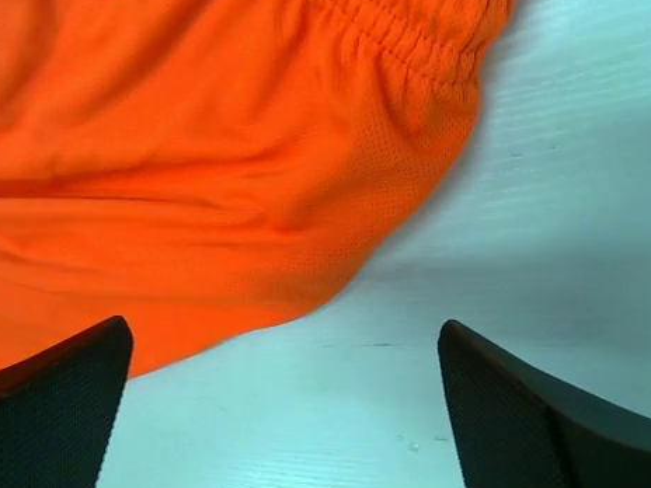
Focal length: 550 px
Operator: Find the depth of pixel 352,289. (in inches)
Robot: 9.3 in.
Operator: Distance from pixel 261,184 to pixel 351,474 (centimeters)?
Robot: 16.2 cm.
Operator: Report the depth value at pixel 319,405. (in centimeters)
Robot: 27.0 cm.
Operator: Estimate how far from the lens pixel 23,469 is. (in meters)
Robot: 0.090 m.
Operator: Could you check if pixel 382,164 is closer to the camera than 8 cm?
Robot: Nope.
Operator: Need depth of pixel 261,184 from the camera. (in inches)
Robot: 8.3 in.
